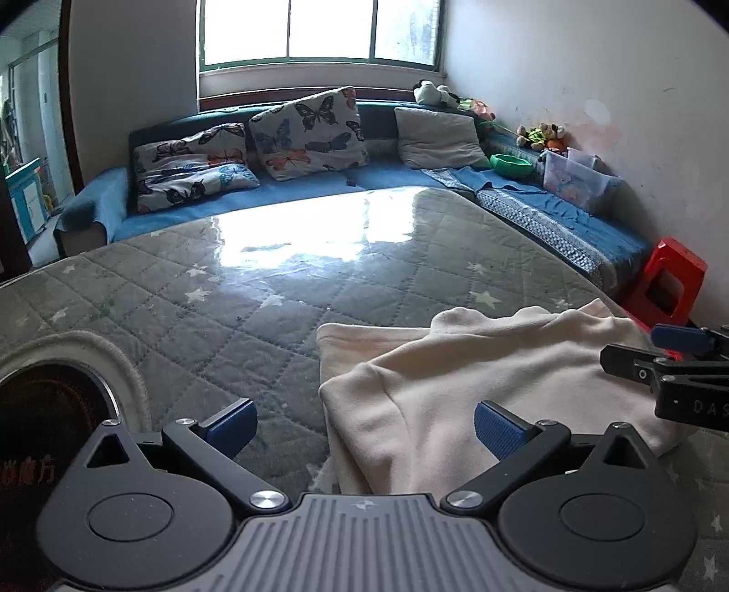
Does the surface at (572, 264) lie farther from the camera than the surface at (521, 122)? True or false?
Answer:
false
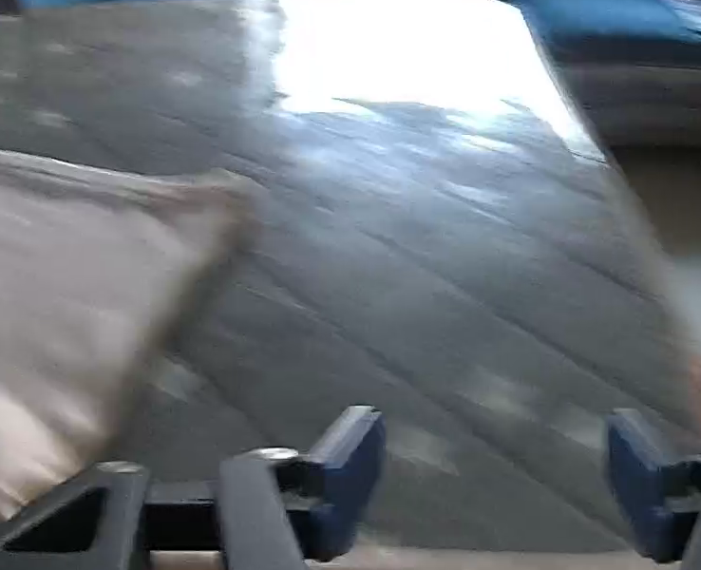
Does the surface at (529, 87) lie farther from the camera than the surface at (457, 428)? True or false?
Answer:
true
